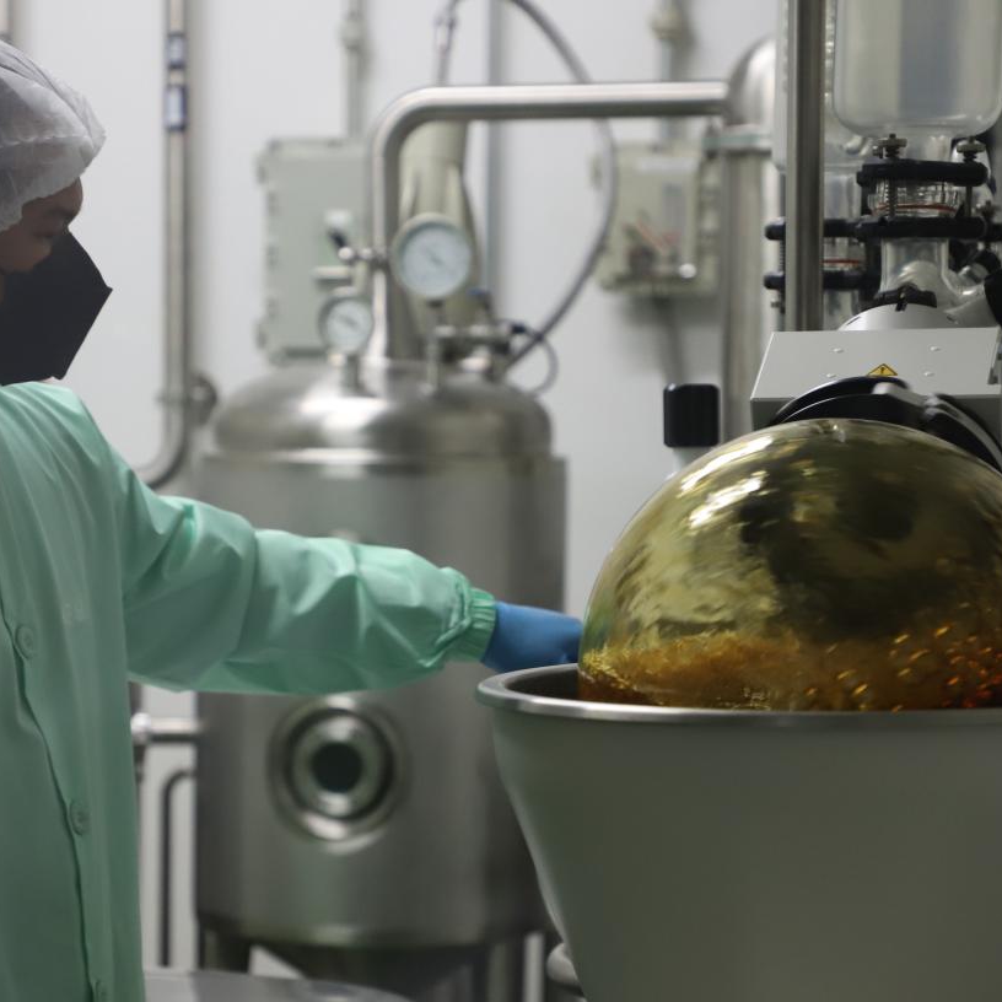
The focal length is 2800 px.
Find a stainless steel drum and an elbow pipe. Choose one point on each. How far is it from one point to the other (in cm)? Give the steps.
Stainless steel drum: pixel (418, 755), depth ~ 353.5 cm
Elbow pipe: pixel (493, 111), depth ~ 359.8 cm
Offset in the image plane ~ 82.9 cm
Depth offset = 359.8 - 353.5 = 6.3 cm
Straight-line distance = sqrt(offset in the image plane**2 + depth offset**2) = sqrt(82.9**2 + 6.3**2) = 83.1 cm
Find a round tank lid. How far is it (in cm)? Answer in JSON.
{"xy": [378, 416], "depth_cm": 349.9}
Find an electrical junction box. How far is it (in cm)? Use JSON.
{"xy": [307, 236], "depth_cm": 399.0}
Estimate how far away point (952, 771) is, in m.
1.838
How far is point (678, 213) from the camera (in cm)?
387.0
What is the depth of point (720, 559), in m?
1.913
